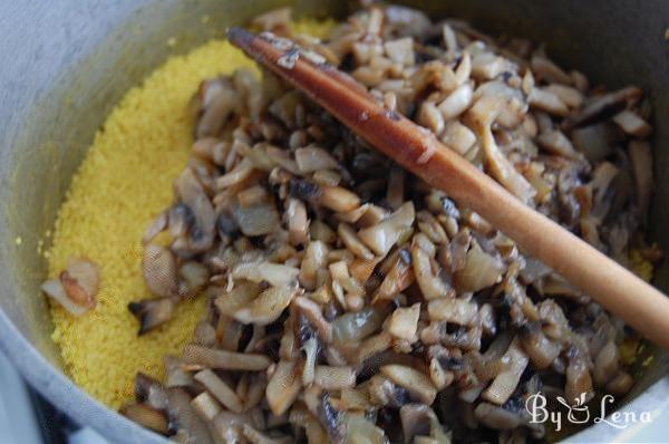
How wide does the hand have to open to take the sliced mushroom at (x=224, y=359) in meters? -> ~0.006m
Length of the sliced mushroom at (x=224, y=359) (longest side) in meters? -> ~0.029m
How far does the camera sit from the sliced mushroom at (x=224, y=359) in meters? -> ~0.387m
